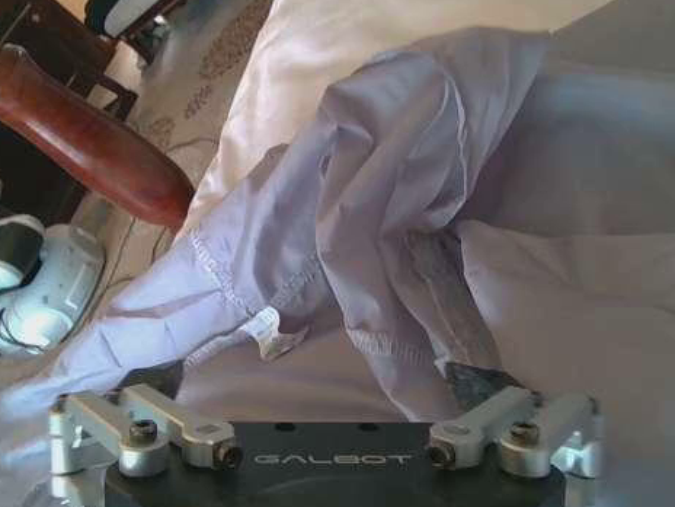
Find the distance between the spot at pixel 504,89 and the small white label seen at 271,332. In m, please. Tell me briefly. ~0.173 metres
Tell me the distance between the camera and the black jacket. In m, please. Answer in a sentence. I don't see the black jacket anywhere in the frame.
